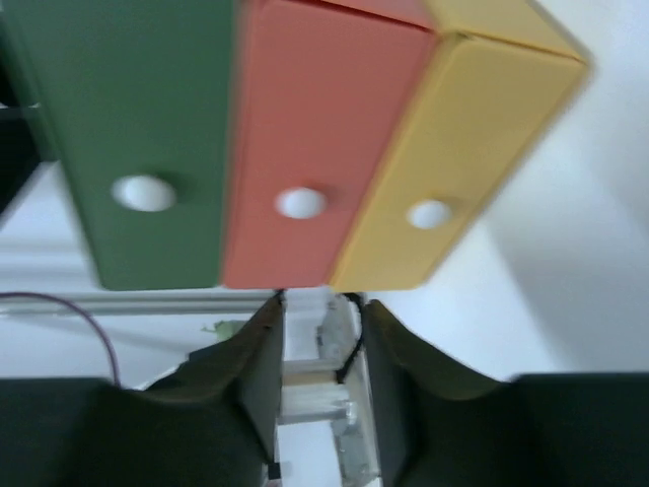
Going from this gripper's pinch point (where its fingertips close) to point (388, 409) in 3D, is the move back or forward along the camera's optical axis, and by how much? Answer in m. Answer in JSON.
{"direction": "back", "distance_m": 0.069}

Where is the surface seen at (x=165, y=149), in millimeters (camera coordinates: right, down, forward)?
(-71, -43, 171)

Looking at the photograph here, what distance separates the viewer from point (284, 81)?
0.504 ft

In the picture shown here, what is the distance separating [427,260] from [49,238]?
69.4cm

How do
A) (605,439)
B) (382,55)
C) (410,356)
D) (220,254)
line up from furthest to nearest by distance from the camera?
1. (220,254)
2. (382,55)
3. (410,356)
4. (605,439)

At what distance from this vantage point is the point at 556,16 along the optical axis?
0.19 meters

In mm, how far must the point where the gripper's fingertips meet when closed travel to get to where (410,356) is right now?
63

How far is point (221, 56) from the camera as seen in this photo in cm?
14.3

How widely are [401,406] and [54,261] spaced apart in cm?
83.7

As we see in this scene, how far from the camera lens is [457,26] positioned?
0.15m

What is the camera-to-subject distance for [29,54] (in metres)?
0.13

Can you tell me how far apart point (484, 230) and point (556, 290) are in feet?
0.20

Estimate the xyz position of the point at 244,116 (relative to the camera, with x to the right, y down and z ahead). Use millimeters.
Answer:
(-36, -54, 164)

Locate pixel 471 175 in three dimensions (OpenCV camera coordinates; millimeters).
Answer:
(74, -39, 210)

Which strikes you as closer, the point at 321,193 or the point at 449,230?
the point at 321,193

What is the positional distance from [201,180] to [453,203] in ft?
0.45

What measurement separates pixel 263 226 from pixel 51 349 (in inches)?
38.05

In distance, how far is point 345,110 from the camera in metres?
0.17

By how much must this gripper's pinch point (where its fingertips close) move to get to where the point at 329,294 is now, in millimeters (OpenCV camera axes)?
(-1, 37, 356)

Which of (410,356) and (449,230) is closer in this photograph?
(410,356)

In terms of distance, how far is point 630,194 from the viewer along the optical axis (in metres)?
0.15

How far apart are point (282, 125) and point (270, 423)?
12.0 centimetres

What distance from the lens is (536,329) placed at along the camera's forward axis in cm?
19.6

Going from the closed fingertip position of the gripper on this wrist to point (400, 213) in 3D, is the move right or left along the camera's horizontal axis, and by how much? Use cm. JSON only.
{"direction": "right", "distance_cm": 4.2}

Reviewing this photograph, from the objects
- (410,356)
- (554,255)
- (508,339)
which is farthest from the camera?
(508,339)

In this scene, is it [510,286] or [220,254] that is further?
[220,254]

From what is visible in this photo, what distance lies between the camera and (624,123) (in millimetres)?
157
